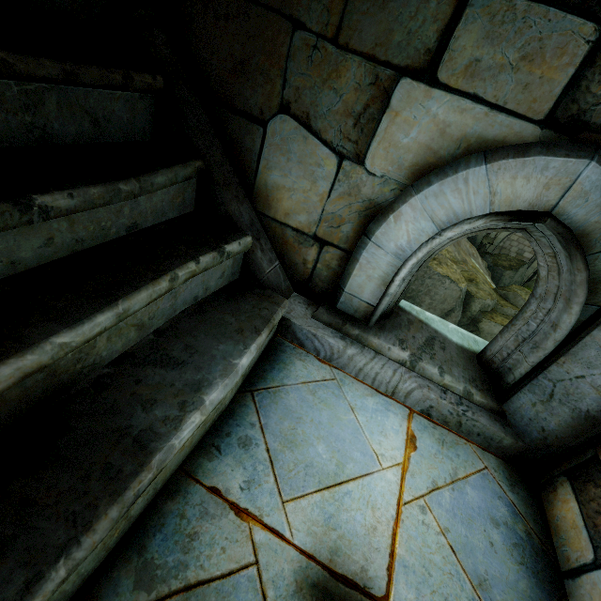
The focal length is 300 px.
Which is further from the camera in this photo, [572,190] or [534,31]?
[572,190]

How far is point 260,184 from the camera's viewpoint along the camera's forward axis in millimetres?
1793

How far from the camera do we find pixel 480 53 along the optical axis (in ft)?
3.87

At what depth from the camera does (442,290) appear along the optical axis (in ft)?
46.0

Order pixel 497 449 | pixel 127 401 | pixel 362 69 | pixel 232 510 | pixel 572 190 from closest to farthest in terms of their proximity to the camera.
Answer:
pixel 127 401 < pixel 232 510 < pixel 572 190 < pixel 362 69 < pixel 497 449

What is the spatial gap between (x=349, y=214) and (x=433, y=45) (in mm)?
765

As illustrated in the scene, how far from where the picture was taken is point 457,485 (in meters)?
1.42

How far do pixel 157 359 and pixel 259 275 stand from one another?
0.75 metres

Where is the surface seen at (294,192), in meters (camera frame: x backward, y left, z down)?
(-1.73, 0.04, -0.63)

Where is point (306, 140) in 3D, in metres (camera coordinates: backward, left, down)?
(-1.58, -0.03, -0.84)

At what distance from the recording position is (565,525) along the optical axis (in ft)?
4.38

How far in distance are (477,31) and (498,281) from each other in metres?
26.7

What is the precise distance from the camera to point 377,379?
171 centimetres

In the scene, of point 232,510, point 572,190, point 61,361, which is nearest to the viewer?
point 61,361

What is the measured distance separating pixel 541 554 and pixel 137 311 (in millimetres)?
1942

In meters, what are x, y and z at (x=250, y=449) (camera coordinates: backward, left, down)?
(-1.26, 0.21, 0.63)

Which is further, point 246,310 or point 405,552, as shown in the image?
point 246,310

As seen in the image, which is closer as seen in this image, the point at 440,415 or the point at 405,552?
the point at 405,552

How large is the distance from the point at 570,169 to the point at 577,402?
40.2 inches

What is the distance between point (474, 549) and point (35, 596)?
1.45 m

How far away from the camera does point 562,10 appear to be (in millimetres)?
1053

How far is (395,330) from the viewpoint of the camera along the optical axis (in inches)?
76.2

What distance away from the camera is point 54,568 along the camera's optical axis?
2.19ft
